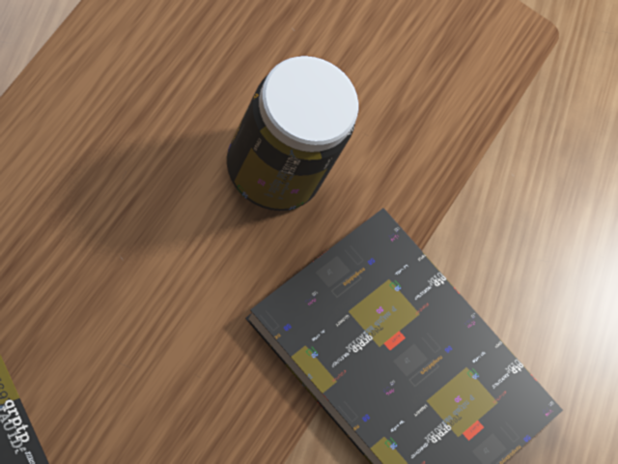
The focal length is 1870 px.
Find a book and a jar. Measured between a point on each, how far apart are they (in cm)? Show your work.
Book: at (401, 355), depth ≈ 136.3 cm
Jar: at (292, 133), depth ≈ 130.1 cm
Difference across the image ≈ 17.6 cm
Depth difference = 136.3 - 130.1 = 6.2 cm
Total distance = sqrt(difference across the image^2 + depth difference^2) = sqrt(17.6^2 + 6.2^2) = 18.7 cm
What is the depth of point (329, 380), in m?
1.34
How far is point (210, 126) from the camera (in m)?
1.42
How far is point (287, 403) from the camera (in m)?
1.34
